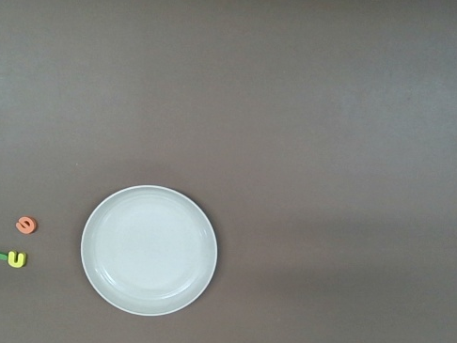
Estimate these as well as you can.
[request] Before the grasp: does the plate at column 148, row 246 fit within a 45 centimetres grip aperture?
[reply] yes
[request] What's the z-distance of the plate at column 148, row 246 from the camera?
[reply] Looks like 55.3 centimetres.
